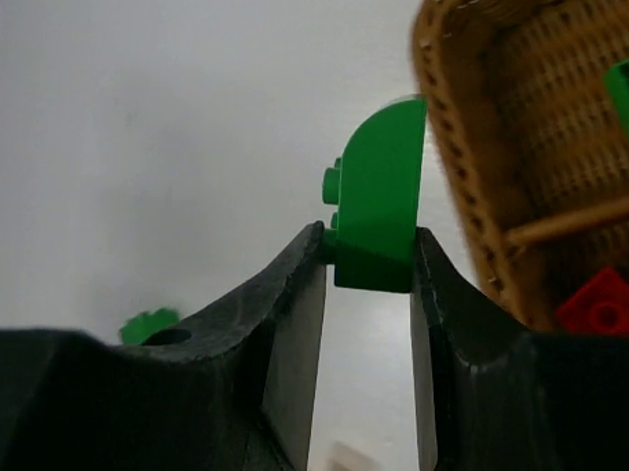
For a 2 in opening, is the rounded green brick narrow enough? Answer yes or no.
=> Yes.
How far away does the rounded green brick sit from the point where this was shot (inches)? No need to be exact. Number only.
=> 5
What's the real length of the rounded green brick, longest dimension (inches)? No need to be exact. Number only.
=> 2
